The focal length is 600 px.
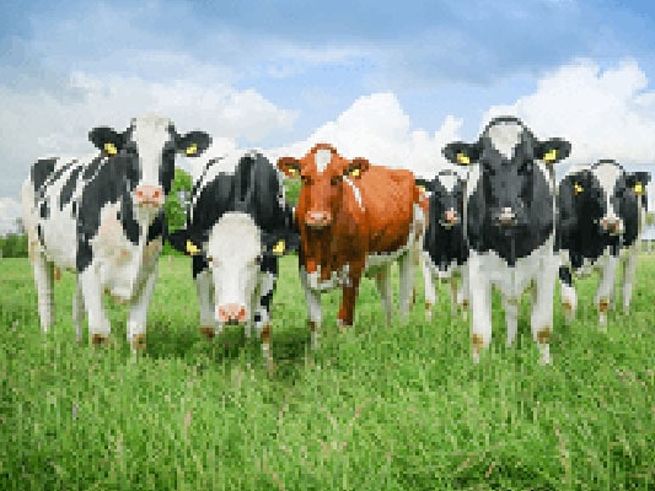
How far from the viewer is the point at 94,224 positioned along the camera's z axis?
21.4 feet

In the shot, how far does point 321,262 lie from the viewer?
275 inches

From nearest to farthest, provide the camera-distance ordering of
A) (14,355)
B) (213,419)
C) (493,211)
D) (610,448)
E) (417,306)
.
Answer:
(610,448) < (213,419) < (493,211) < (14,355) < (417,306)

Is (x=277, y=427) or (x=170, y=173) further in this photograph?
(x=170, y=173)

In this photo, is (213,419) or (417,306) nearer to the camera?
(213,419)

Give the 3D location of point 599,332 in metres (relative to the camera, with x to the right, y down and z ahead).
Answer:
(3.01, 0.96, 6.65)

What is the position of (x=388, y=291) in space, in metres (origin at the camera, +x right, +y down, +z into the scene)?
(0.97, 0.73, 9.47)

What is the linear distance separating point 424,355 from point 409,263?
3.91 meters

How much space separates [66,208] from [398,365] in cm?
424

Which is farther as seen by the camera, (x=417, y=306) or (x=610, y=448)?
(x=417, y=306)

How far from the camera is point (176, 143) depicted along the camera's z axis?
669 centimetres

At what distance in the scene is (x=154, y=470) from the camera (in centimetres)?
382

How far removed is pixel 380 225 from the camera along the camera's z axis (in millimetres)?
8016

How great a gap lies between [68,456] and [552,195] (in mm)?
4874

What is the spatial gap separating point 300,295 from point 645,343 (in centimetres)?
918

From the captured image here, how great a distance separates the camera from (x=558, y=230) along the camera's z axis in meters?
6.31

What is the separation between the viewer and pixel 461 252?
32.2 feet

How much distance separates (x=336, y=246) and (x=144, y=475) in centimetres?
378

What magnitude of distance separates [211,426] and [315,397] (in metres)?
1.03

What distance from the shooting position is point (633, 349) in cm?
596

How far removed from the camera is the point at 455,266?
9932mm

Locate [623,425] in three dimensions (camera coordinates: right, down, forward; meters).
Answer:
(1.85, 1.12, 3.74)

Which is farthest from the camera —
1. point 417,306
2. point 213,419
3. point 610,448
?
point 417,306
